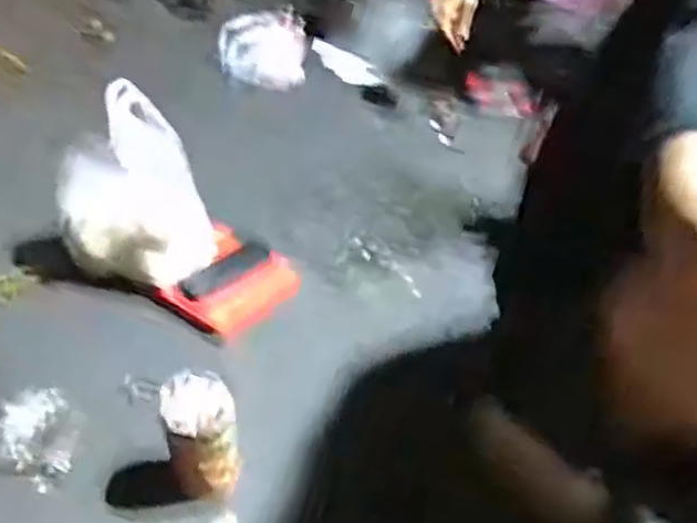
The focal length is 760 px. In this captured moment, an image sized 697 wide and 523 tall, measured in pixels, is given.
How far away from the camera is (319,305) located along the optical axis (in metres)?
1.161

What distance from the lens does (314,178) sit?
144.4cm

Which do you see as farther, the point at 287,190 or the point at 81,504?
the point at 287,190

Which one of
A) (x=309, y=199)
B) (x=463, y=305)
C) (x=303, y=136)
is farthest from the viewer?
(x=303, y=136)

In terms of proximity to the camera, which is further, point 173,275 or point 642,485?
point 173,275

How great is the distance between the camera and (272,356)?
3.625ft

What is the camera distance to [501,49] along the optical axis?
1930mm

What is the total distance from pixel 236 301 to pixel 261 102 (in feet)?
2.021

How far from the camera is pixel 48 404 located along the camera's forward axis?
39.16 inches

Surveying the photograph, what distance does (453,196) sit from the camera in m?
1.431

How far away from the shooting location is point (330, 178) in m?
1.450

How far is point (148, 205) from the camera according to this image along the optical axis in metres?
1.111

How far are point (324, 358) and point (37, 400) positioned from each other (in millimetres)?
402

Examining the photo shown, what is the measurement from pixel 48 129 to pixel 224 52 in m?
0.454

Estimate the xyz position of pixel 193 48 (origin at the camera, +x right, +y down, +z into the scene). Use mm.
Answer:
(-419, -572, 2018)

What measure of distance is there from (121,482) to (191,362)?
0.219 m

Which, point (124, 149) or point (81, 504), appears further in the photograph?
point (124, 149)

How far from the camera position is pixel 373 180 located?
1.461 m

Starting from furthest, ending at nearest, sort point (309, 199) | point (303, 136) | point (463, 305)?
point (303, 136) > point (309, 199) > point (463, 305)

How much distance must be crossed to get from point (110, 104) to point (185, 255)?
0.255 meters

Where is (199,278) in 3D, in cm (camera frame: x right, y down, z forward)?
(-23.4, 2.6, 117.6)

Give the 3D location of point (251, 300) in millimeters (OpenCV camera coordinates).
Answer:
(-150, 60, 1165)

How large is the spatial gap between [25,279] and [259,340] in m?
0.405
